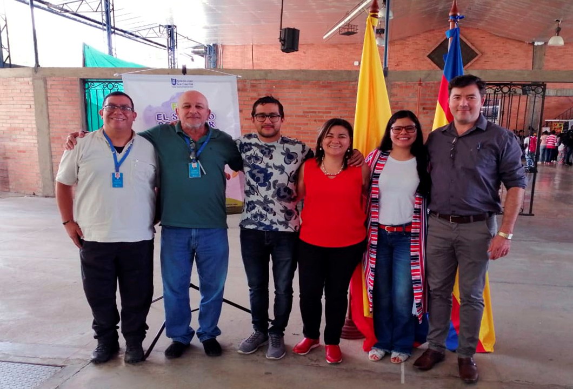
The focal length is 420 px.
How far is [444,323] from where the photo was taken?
2.46 m

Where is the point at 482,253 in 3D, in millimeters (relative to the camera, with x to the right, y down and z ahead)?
(1049, 314, 2262)

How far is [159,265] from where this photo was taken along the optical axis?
4410mm

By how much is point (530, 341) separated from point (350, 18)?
34.8ft

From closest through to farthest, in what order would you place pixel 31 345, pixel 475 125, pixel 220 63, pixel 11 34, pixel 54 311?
1. pixel 475 125
2. pixel 31 345
3. pixel 54 311
4. pixel 11 34
5. pixel 220 63

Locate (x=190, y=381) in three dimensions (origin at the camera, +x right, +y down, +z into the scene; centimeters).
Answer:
(-54, 105, 236)

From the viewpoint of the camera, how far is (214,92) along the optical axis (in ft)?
11.4

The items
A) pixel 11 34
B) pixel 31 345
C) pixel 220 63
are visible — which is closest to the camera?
pixel 31 345

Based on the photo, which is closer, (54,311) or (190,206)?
(190,206)

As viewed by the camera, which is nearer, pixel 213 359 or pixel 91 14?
pixel 213 359

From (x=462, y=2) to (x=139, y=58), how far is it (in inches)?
557

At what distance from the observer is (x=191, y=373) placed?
7.98ft

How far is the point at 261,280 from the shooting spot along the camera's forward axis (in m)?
2.61

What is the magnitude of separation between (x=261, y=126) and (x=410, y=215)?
987 mm

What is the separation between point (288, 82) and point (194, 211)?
17.7 feet

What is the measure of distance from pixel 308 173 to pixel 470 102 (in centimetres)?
93

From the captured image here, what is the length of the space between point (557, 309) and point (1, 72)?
9389 mm

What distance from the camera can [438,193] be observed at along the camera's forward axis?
2.30 meters

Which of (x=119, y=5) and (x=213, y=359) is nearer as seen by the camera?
(x=213, y=359)

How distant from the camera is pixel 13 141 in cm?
812

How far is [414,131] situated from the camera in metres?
2.35

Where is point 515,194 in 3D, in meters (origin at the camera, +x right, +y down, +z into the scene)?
(1.20, 0.00, 2.22)

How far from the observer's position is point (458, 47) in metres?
2.78
